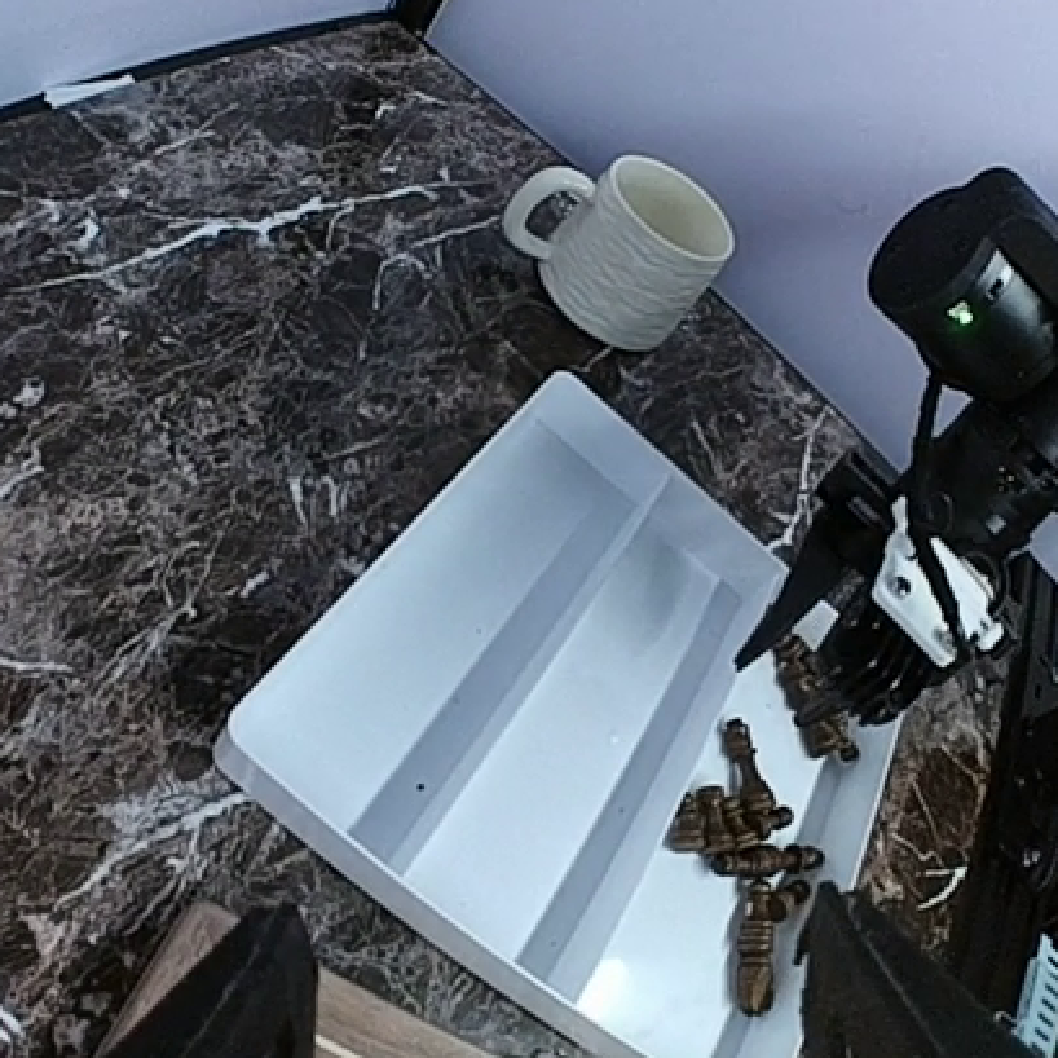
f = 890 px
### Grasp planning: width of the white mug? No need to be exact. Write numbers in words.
Twelve centimetres.

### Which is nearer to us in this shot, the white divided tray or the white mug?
The white divided tray.

